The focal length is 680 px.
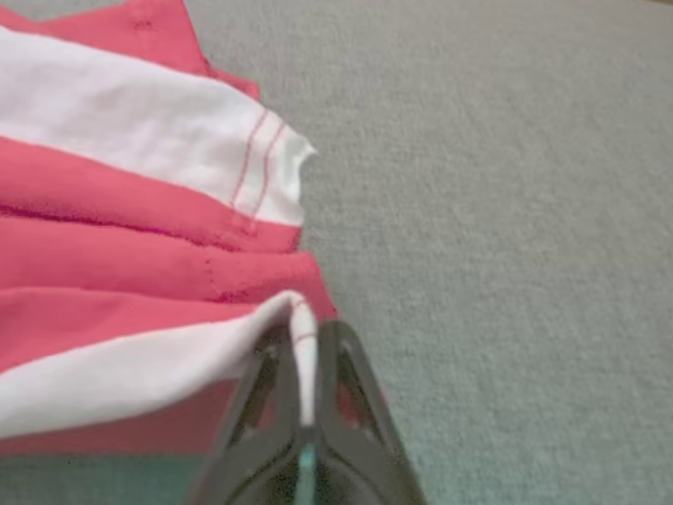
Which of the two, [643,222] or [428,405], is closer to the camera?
[428,405]

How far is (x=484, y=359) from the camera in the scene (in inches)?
6.71

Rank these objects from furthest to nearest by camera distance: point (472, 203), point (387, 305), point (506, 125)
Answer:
point (506, 125) → point (472, 203) → point (387, 305)

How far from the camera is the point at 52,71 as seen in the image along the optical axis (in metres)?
0.157

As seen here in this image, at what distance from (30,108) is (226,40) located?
4.80 inches

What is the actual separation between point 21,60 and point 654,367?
17.6cm

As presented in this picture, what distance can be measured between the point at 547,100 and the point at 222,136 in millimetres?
163

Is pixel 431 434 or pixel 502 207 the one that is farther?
pixel 502 207

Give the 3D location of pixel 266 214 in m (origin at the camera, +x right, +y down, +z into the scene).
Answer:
(-0.016, -0.008, 0.148)

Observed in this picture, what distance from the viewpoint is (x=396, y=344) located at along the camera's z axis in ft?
0.551

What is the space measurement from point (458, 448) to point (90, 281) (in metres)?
0.088

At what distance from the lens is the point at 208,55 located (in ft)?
0.824

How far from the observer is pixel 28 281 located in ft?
0.419

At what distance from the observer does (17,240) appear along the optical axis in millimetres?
132

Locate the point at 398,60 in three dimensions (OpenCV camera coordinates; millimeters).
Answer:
(24, -76, 275)

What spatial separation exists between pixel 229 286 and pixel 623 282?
4.92 inches

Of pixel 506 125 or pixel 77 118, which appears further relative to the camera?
pixel 506 125

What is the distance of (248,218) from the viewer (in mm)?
147

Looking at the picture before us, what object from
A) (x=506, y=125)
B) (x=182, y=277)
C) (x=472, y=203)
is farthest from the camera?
(x=506, y=125)

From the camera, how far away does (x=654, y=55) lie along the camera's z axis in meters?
0.332

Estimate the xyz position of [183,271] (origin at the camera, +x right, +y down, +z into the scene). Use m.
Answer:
(-0.030, 0.004, 0.131)

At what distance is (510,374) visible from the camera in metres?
0.169

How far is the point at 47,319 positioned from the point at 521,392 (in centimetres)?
11.0
